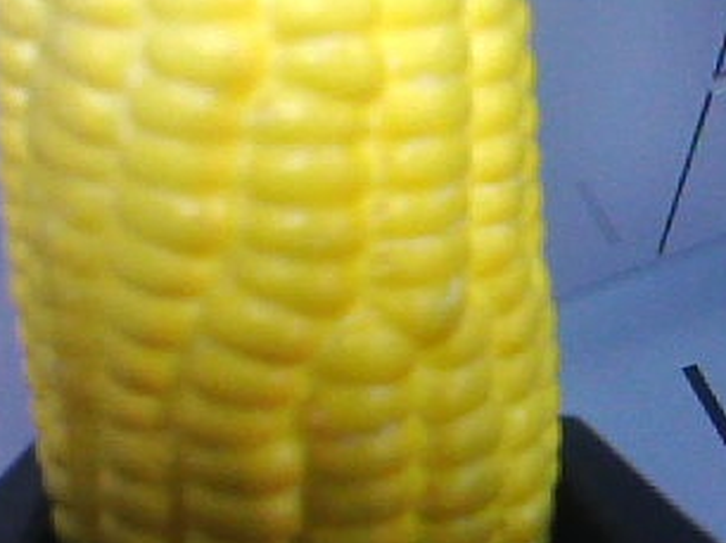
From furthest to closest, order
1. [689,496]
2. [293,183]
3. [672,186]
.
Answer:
1. [689,496]
2. [672,186]
3. [293,183]

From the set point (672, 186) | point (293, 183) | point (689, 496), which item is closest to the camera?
point (293, 183)

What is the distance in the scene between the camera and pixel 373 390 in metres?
0.089

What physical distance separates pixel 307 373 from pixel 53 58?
0.098 feet

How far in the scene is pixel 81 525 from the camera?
0.096 m

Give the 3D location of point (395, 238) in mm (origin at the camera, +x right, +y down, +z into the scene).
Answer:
(2, -2, 87)

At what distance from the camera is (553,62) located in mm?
866

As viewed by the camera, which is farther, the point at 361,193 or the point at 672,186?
the point at 672,186

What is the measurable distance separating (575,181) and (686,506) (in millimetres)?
454

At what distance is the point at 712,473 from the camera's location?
1329 mm

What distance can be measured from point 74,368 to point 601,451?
49mm

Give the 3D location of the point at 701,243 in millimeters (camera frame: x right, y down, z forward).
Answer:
(373, -31, 1312)

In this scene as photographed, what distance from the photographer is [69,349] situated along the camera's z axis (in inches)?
3.59

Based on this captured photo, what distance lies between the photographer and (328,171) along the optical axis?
3.29 inches

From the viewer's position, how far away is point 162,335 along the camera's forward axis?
0.284ft

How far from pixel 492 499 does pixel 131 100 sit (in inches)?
1.71

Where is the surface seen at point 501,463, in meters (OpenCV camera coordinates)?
(0.011, 0.016, 0.097)

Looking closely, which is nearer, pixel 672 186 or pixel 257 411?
pixel 257 411

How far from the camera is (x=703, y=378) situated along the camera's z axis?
1376 millimetres

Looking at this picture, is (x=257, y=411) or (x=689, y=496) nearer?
(x=257, y=411)

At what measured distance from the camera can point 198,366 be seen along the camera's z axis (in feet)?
0.286

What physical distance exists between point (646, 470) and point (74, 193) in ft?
4.300
